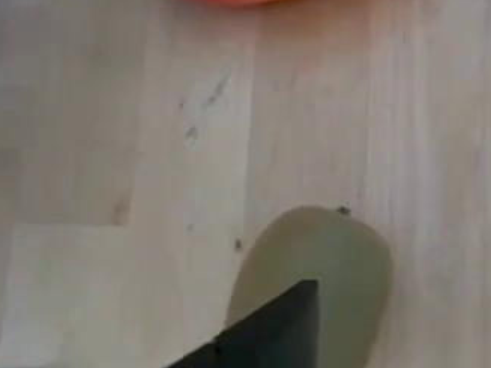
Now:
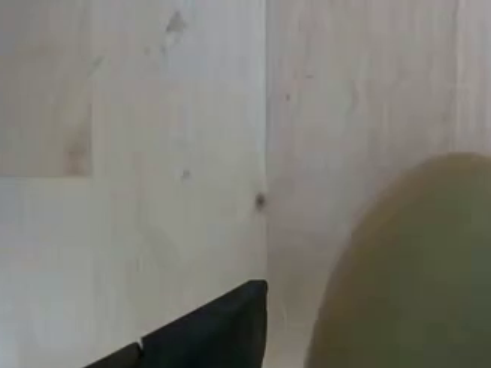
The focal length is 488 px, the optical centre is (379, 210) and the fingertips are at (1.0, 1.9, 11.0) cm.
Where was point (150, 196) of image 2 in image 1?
[166, 239]
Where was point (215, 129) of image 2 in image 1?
[212, 198]
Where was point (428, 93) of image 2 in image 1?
[349, 179]
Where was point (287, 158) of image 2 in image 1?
[257, 217]
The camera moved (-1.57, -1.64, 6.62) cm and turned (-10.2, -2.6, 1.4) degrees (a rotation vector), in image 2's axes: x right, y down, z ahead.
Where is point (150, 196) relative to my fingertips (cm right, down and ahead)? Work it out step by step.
Match in image 1: (166, 239)
Lens distortion: small
Without the rotation = (166, 239) rotated by (10.2, 2.6, -1.4) degrees = (191, 157)
Parallax in x = 191 - 150 = 41 px
Pixels from centre = 191 - 379 = -188 px
Depth = (focal length * move right - pixels from centre * move ahead) / parallax = (488 * (-1.57) - (-188) * 6.62) / 41 = (-766.16 - (-1244.56)) / 41 = 478.4 / 41 = 11.7 cm
Right of the camera = (x - centre x) * depth / focal length = (150 - 379) * 11.7 / 488 = -5.5 cm
Down from the camera = (y - centre y) * depth / focal length = (196 - 210) * 11.7 / 488 = -0.3 cm
From the fingertips = (right, down, depth) - fingertips = (-5.5, -0.3, 11.7) - (1.0, 1.9, 11.0) = (-6.5, -2.2, 0.7) cm
Would closing now pinch that exact spot? no
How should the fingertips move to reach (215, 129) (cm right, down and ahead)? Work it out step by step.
Match in image 1: (212, 198)
Lens distortion: small
Without the rotation = (212, 198) rotated by (10.2, 2.6, -1.4) degrees = (232, 114)
Parallax in x = 232 - 215 = 17 px
Pixels from centre = 232 - 379 = -147 px
Depth = (focal length * move right - pixels from centre * move ahead) / parallax = (488 * (-1.57) - (-147) * 6.62) / 17 = (-766.16 - (-973.14)) / 17 = 206.98 / 17 = 12.2 cm
Right of the camera = (x - centre x) * depth / focal length = (215 - 379) * 12.2 / 488 = -4.1 cm
Down from the camera = (y - centre y) * depth / focal length = (129 - 210) * 12.2 / 488 = -2.0 cm
From the fingertips = (right, down, depth) - fingertips = (-4.1, -2.0, 12.2) - (1.0, 1.9, 11.0) = (-5.1, -3.9, 1.2) cm
Would closing now pinch that exact spot? no
